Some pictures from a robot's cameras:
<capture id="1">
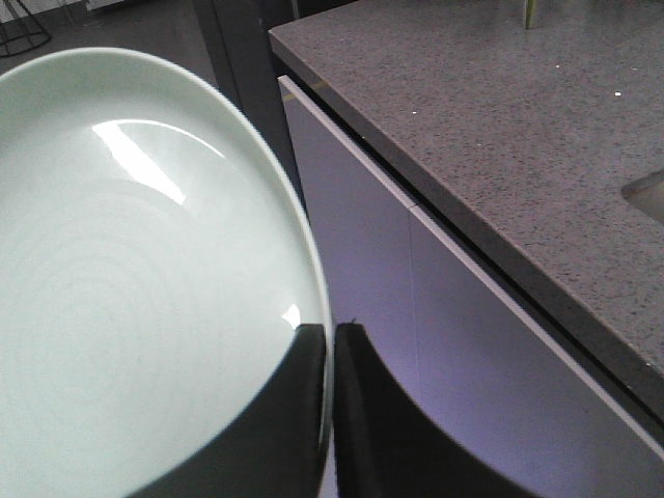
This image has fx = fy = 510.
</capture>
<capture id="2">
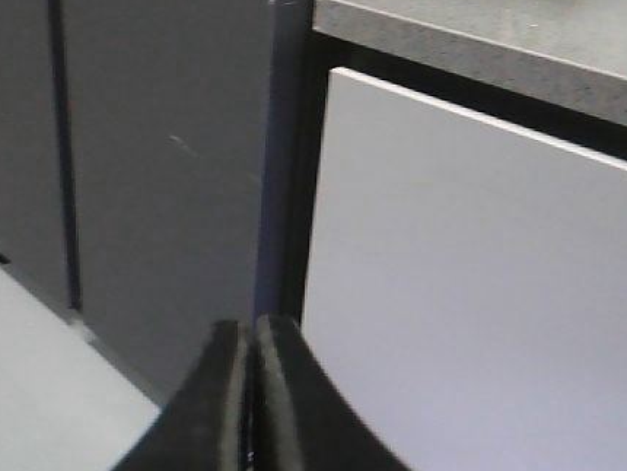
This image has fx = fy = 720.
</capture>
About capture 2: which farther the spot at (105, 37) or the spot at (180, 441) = spot at (105, 37)
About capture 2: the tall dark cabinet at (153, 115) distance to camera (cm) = 106
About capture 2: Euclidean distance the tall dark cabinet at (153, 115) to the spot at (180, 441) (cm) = 102
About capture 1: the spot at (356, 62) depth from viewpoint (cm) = 76
